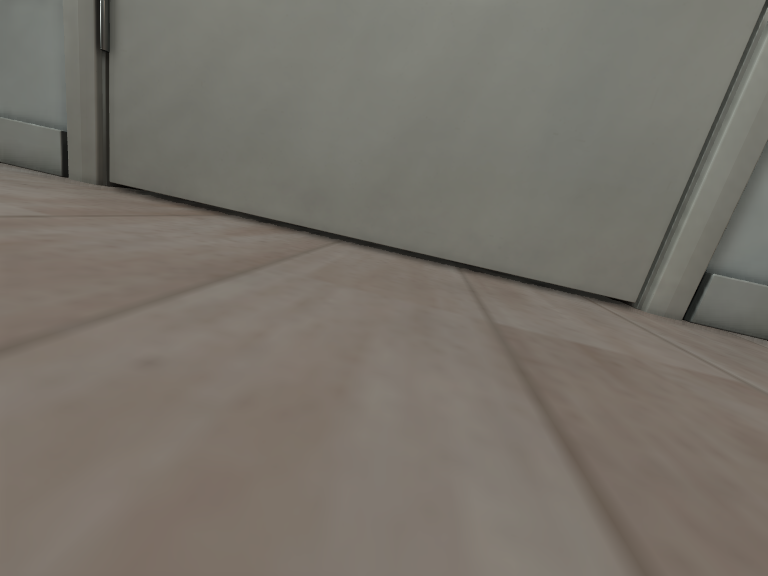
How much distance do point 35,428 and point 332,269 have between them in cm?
24.0

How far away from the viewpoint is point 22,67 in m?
0.520

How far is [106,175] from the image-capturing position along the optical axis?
21.43 inches

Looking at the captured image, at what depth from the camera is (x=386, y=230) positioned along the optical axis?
1.663 ft

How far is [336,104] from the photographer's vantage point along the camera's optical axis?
47.4cm

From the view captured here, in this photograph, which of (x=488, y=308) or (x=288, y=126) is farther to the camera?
(x=288, y=126)

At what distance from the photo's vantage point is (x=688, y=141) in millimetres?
430

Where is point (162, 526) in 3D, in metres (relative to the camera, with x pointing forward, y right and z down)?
(0.064, -0.044, 0.048)

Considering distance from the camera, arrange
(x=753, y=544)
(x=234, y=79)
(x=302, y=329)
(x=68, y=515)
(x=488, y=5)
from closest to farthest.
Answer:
(x=68, y=515)
(x=753, y=544)
(x=302, y=329)
(x=488, y=5)
(x=234, y=79)

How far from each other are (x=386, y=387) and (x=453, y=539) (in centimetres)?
6.1

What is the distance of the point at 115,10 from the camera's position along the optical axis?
484 millimetres

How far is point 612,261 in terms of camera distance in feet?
1.559

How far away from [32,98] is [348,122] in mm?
536

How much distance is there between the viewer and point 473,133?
0.460m

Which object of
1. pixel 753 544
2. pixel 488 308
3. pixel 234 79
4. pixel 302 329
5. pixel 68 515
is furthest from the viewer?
pixel 234 79

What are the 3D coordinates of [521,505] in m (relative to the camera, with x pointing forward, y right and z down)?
(0.088, 0.038, 0.060)

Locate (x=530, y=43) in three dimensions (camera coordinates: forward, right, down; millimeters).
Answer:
(427, 196, -327)

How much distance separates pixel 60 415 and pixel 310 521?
0.237 feet

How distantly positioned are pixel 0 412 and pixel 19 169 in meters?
0.701

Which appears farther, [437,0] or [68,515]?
[437,0]

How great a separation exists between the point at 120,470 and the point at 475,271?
0.484 m

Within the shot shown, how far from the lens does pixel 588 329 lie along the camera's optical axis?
297 millimetres
